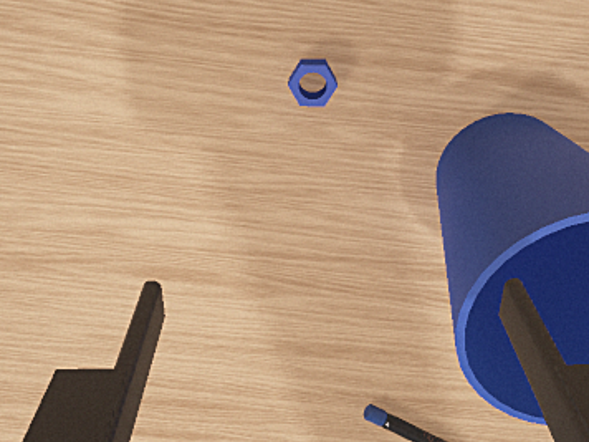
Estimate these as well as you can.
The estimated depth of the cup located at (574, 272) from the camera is 275 mm.
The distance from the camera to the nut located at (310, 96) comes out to 278 mm.
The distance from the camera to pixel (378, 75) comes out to 278 mm.
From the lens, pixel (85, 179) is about 310 mm away.
